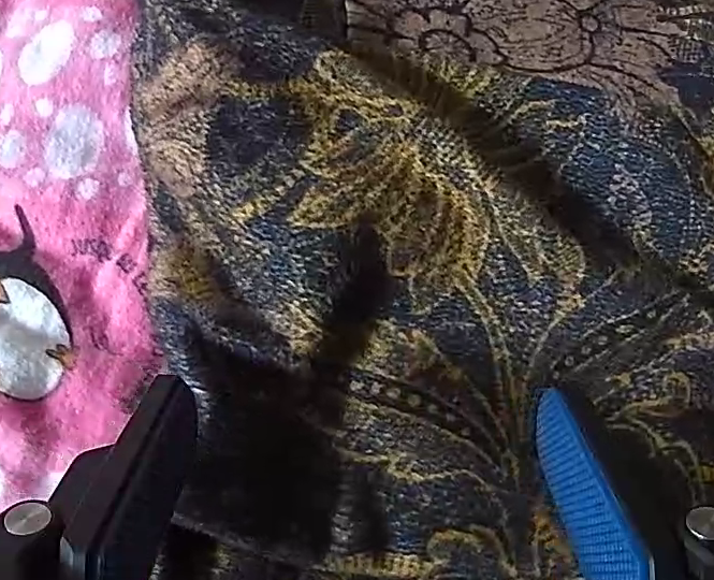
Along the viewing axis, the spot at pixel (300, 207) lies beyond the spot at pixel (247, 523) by 2.2 cm.
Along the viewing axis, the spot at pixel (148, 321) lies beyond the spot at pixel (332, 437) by 2.2 cm.
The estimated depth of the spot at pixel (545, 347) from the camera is 15.1 cm.
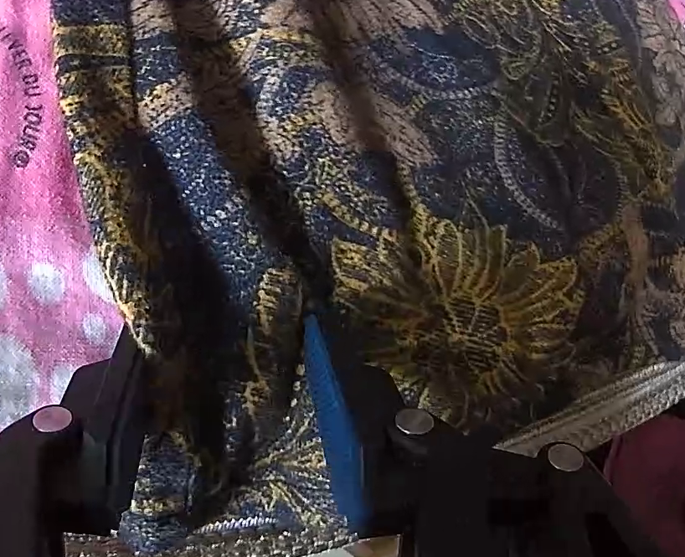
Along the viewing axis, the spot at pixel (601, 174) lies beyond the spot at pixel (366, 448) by 12.5 cm.
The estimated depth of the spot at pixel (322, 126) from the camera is 13.1 cm.
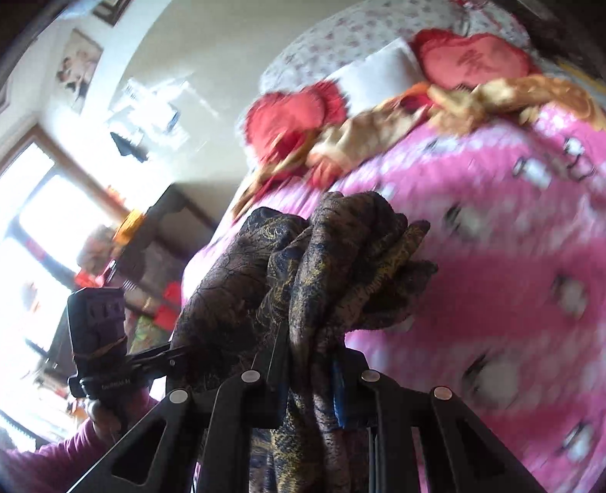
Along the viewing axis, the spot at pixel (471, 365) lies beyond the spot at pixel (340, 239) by 2.5 cm.
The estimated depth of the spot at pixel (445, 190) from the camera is 20.8 cm.
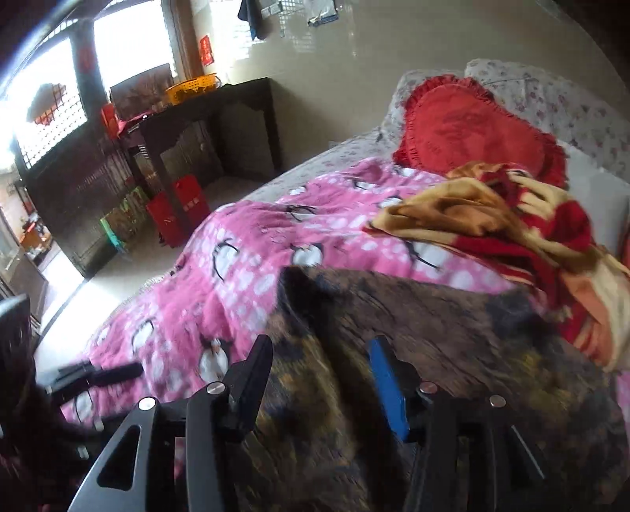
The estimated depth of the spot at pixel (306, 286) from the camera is 17.8 cm.
